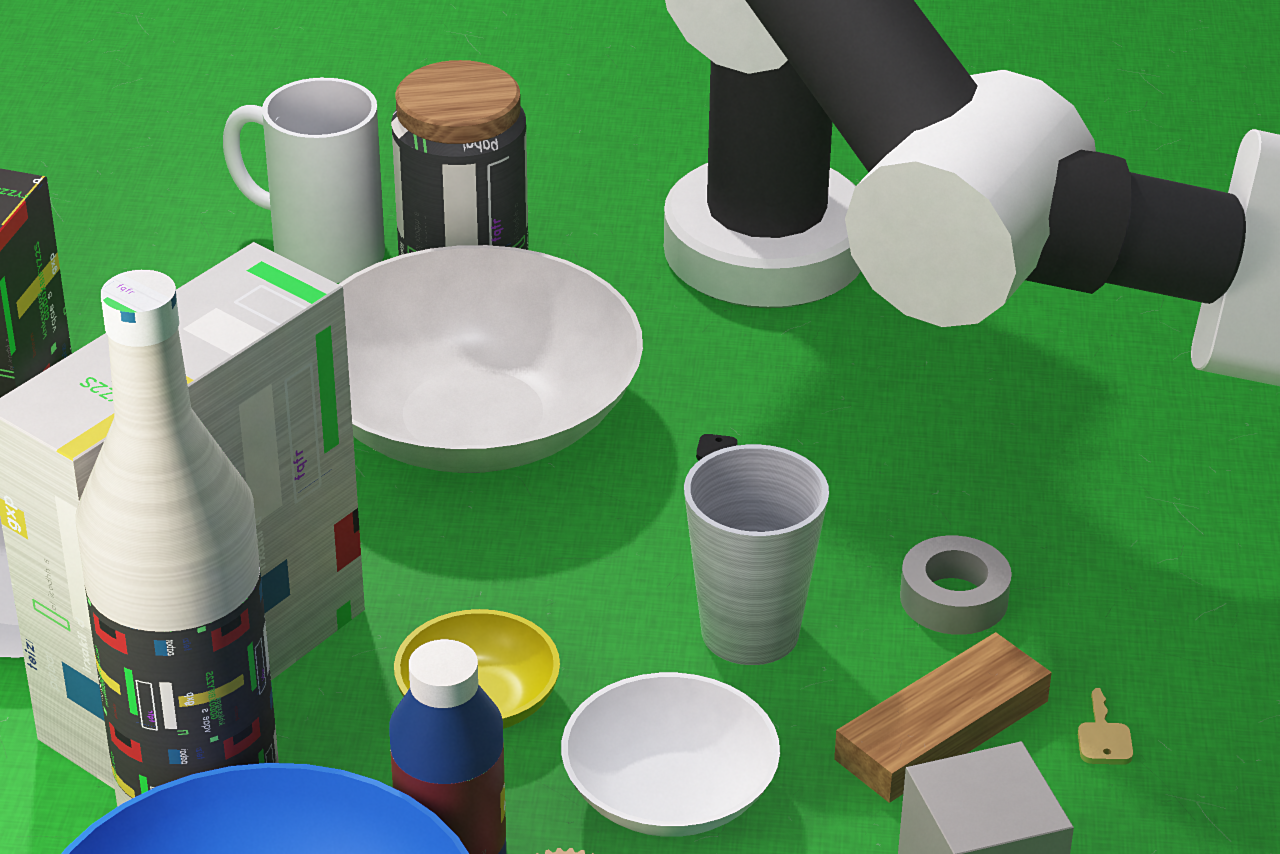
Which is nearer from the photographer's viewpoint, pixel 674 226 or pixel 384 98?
pixel 674 226

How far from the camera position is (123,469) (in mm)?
1189

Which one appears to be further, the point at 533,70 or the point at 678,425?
the point at 533,70

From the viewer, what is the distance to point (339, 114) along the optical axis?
1.685m

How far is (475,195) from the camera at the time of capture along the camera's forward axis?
5.344ft

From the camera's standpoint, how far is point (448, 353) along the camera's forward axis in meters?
1.619

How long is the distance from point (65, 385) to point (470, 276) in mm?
398

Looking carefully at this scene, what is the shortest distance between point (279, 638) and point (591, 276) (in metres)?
0.312

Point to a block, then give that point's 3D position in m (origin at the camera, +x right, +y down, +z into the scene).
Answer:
[942, 714], at (0.145, 0.138, 1.370)

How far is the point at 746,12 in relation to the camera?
1558 millimetres

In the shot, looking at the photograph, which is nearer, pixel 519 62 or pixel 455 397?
pixel 455 397

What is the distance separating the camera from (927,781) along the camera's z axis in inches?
50.47

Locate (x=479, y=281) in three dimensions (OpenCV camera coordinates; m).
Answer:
(-0.092, -0.083, 1.627)

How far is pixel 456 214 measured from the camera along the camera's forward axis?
1.635 m

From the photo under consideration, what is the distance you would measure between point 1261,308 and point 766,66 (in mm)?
307

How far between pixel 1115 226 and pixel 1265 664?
9.15 inches

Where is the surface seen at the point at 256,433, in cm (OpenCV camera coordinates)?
(-17.8, 0.3, 132.3)

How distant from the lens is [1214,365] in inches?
57.27
